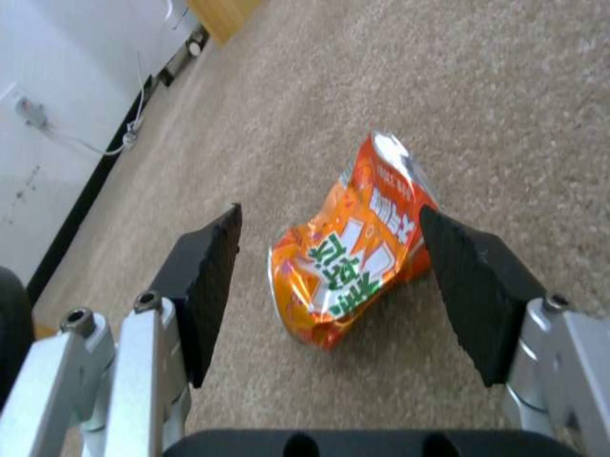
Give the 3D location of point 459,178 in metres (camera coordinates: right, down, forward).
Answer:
(0.096, -0.023, 0.190)

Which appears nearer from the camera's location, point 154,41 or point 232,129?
point 232,129

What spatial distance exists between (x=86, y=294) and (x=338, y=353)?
0.710 m

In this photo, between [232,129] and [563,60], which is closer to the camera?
[563,60]

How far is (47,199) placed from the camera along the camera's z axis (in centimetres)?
119.8

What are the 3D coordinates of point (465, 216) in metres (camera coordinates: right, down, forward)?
(0.093, -0.005, 0.177)

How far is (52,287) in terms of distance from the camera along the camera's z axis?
1.026 meters

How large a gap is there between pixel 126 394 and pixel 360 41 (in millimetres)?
350

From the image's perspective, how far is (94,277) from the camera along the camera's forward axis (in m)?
0.706

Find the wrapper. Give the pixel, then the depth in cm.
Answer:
[349, 261], 18.2 cm

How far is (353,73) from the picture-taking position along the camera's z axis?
1.073ft

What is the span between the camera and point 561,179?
5.95 inches

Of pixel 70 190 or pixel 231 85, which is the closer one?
pixel 231 85

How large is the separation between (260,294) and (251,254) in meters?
0.046

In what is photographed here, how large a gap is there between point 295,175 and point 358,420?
19.6cm

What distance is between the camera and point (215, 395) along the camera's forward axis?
25.5 cm

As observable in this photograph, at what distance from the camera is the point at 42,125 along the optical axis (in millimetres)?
1206

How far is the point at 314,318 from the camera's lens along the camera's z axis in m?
0.162
